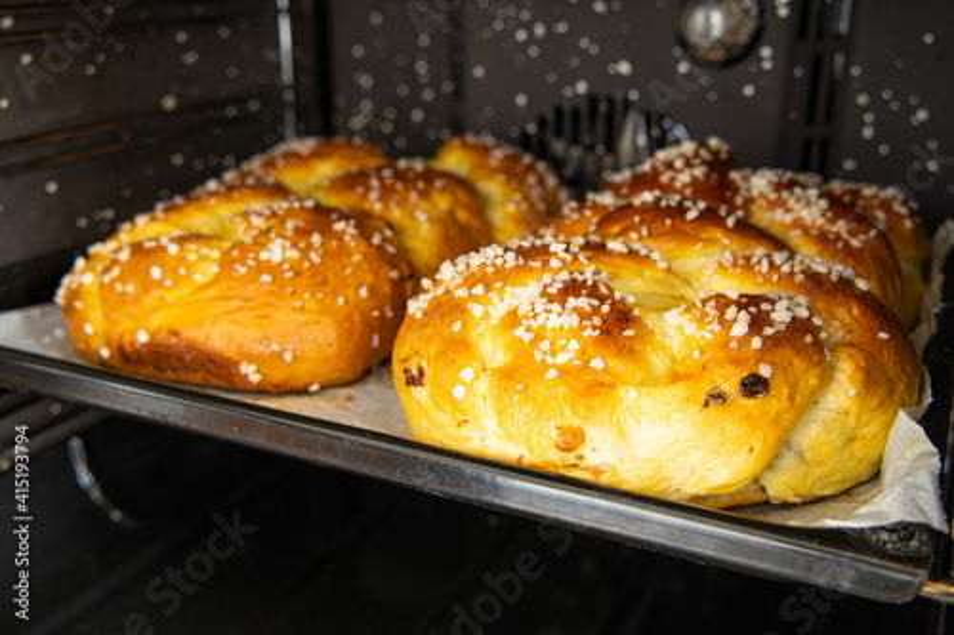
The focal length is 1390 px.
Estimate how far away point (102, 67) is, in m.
0.59
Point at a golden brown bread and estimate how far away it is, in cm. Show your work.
Pixel: (661, 363)
Edge pixels: (397, 340), (916, 382)
Apparent span = sqrt((916 - 397)^2 + (382 - 340)^2) = 521 px
True span: about 17.0 cm
Distance = focal length * true span / apparent span = 1390 * 17.0 / 521 = 45.4 cm
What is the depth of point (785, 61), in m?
0.59
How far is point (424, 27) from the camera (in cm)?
66.7
